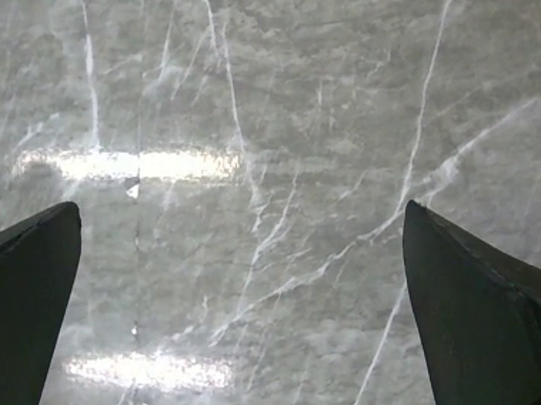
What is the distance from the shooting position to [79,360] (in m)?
0.43

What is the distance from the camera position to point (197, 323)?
1.395 feet

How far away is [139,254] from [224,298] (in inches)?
2.86

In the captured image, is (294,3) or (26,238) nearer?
(26,238)

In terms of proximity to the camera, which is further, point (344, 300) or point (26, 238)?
point (344, 300)

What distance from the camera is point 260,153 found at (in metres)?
0.42

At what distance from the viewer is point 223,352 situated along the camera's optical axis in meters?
0.42

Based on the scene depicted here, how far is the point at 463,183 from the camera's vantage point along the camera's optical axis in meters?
0.41

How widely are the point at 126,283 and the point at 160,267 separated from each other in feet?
0.10

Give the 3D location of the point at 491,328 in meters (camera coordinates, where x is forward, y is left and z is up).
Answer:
(0.095, -0.036, -0.021)

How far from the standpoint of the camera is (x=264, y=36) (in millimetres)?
415

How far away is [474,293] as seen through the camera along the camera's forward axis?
102mm

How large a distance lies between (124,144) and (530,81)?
30.3cm

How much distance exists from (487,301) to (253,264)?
1.080ft

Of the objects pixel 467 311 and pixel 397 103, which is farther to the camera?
pixel 397 103

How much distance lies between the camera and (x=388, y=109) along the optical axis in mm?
409

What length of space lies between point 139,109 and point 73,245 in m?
0.29

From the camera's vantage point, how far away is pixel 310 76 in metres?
0.41

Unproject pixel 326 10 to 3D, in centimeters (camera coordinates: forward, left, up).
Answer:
(41.0, -4.2, 14.4)

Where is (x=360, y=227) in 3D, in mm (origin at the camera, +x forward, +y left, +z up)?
(413, -65, -17)

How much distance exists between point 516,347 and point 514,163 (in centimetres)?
34.9
